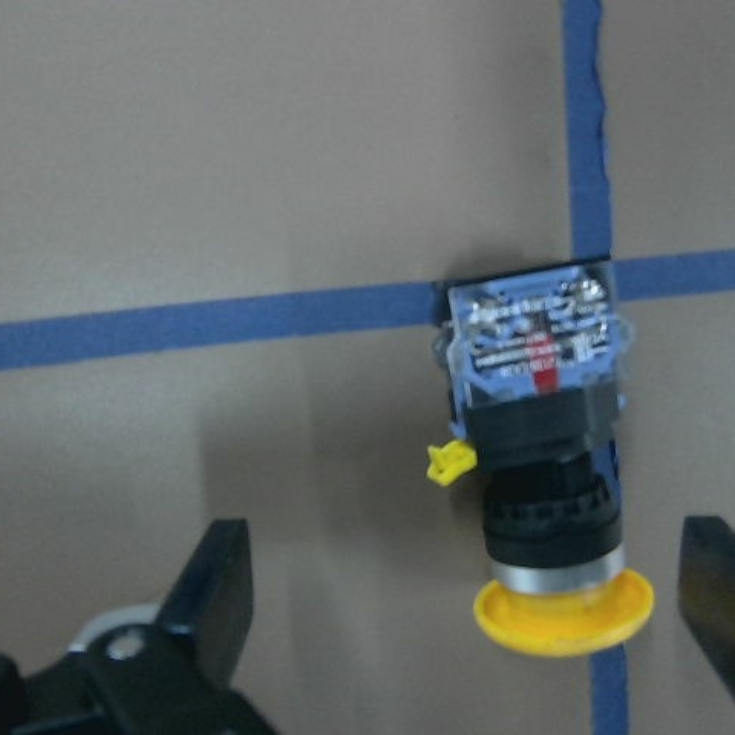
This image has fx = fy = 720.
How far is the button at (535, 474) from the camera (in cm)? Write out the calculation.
Real span ≈ 7.8 cm
Edges: (517, 273), (552, 656)
Apparent span = √((552 − 517)² + (656 − 273)²) = 385 px
Distance from the camera = focal length × real span ÷ apparent span = 720 × 7.8 ÷ 385 = 14.6 cm
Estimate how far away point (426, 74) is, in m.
0.16
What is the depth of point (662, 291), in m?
0.17
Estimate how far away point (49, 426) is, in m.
0.16
